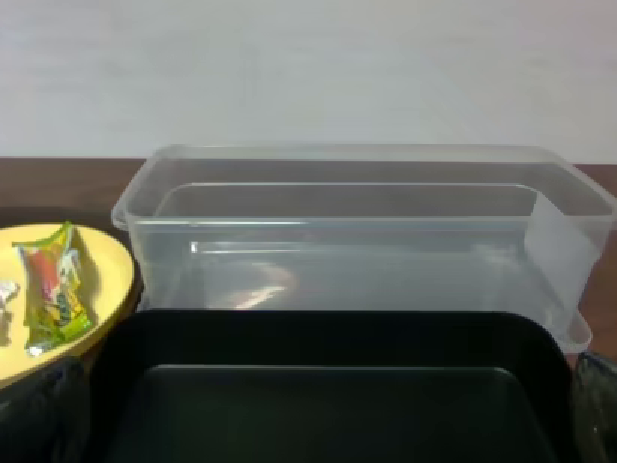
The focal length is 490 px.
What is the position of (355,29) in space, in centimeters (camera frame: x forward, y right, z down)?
(53.6, 5.2, -22.5)

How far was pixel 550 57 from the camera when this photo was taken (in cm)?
55.0

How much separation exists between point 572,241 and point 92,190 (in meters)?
0.47

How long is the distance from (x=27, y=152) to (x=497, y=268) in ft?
1.87

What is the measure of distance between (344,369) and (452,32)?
1.329 ft

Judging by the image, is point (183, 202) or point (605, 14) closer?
point (183, 202)

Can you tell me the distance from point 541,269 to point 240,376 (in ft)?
0.75

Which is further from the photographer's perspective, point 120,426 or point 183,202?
point 183,202

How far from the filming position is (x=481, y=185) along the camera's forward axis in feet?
1.33

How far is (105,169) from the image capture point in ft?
1.93

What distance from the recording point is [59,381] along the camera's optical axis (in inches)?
3.54

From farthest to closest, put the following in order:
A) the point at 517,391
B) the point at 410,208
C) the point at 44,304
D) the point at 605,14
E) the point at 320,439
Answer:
the point at 605,14 > the point at 410,208 > the point at 44,304 > the point at 517,391 > the point at 320,439

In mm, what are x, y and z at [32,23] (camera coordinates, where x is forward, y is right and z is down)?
(535, -305, -230)

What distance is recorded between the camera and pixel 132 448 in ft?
0.89

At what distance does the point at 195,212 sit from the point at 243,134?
0.771ft

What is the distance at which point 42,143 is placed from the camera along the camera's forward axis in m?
0.61

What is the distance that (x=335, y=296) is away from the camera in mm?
336

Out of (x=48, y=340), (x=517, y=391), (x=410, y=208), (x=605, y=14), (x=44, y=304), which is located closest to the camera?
(x=517, y=391)

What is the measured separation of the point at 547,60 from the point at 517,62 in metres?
0.04

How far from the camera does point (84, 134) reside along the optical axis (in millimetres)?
601

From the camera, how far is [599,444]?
8.0 centimetres

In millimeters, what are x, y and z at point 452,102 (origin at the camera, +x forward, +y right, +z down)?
(577, 173, -154)

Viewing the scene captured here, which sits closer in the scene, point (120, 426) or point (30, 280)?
point (120, 426)
